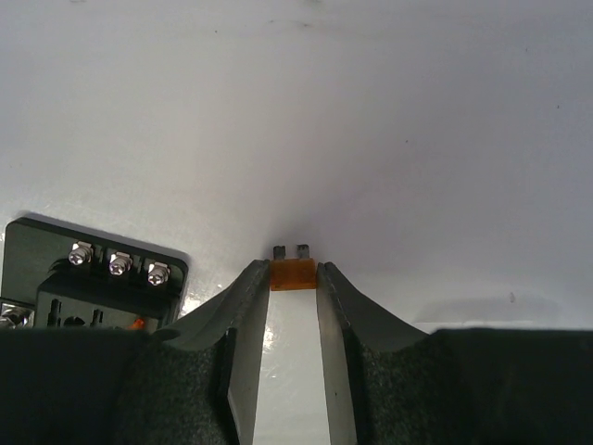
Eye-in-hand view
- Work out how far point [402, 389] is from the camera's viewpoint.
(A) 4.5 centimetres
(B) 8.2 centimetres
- (A)
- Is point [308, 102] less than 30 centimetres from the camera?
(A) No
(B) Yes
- (B)
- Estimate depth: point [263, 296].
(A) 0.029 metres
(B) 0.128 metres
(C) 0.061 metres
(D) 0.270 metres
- (B)
